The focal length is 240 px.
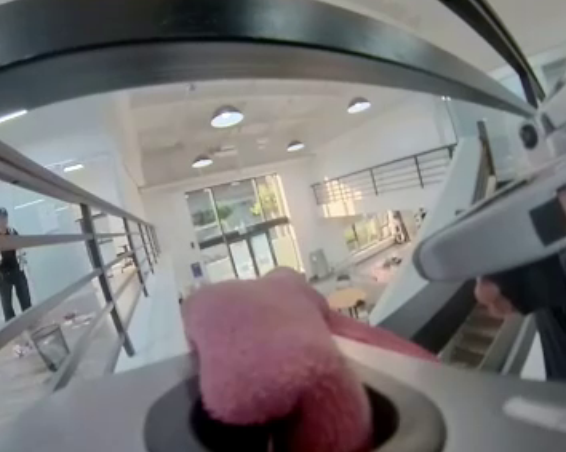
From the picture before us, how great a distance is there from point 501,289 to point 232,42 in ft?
0.62

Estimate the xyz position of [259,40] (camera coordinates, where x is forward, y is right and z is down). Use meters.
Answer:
(0.077, -0.009, -0.071)

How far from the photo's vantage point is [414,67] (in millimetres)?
126

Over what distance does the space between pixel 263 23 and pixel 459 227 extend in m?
0.13

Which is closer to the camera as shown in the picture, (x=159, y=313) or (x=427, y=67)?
(x=427, y=67)

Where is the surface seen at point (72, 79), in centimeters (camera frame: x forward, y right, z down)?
(5.9, -7.4, -5.1)

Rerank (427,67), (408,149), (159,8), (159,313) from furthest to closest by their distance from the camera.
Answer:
1. (408,149)
2. (159,313)
3. (427,67)
4. (159,8)

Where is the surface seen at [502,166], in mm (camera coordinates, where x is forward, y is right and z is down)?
(3842, 4499, -1173)

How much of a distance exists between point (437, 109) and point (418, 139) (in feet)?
2.81

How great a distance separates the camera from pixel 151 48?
0.06 m

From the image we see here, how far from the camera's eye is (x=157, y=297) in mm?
2133

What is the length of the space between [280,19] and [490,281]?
17.6 centimetres

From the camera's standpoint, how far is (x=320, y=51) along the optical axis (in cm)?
9.4

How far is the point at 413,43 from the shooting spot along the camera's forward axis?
0.12 metres

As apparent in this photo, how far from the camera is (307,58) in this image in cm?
9.7

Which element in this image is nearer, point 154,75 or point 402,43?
point 154,75

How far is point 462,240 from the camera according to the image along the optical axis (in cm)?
10.3

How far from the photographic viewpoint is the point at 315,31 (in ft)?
0.28

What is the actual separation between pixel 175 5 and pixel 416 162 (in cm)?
613.0

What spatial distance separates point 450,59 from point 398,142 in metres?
6.37

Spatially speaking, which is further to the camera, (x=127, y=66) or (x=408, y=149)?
(x=408, y=149)

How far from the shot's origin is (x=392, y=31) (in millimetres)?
114

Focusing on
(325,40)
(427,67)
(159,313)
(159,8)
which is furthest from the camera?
(159,313)
